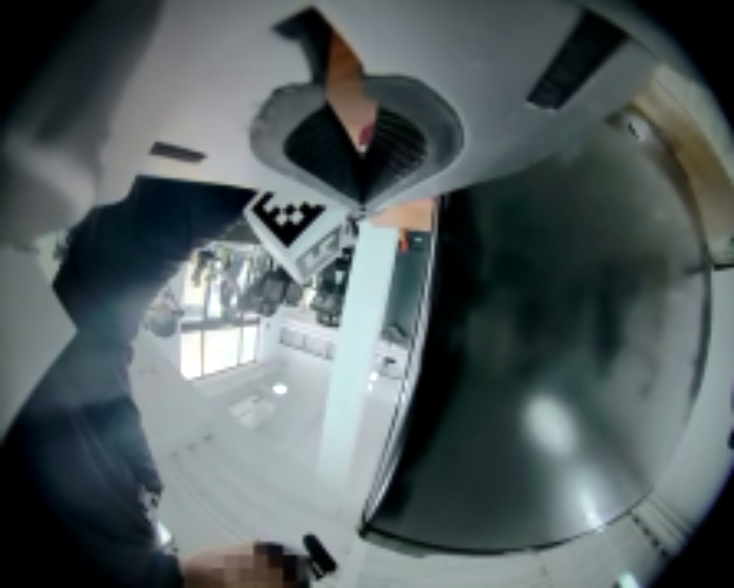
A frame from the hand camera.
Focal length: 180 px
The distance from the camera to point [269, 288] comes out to 179 centimeters.
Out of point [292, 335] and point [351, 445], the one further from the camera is point [292, 335].
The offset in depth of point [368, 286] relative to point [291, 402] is -440 centimeters.
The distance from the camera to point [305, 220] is 12 centimeters.
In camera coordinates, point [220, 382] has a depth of 457 centimeters.
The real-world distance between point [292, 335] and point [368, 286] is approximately 712 centimeters.
